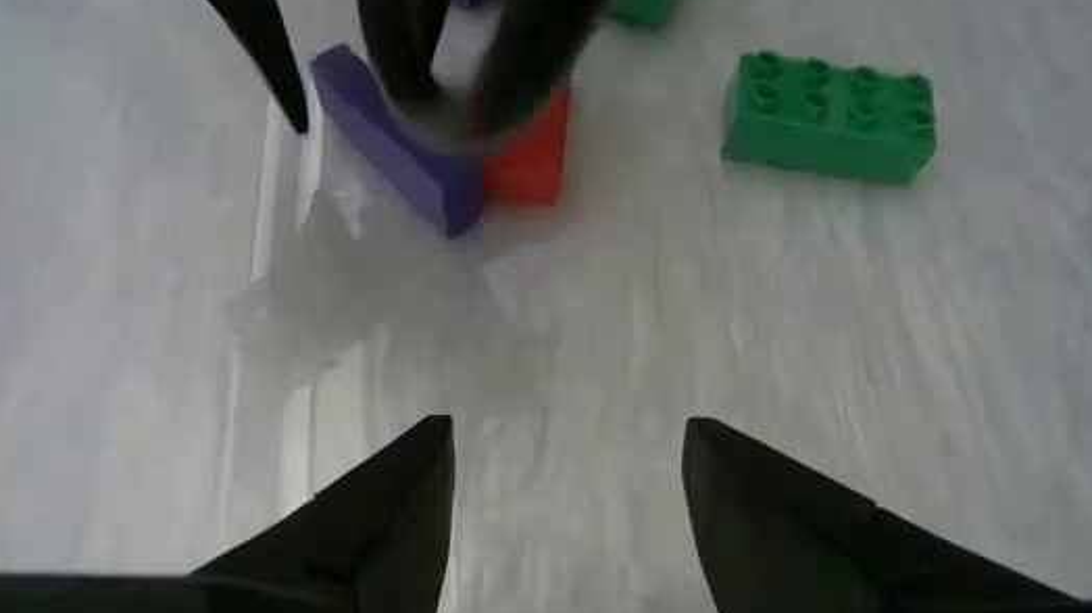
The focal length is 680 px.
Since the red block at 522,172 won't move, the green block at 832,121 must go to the left in the image to meet it.
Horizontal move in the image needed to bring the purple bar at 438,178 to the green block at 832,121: right.
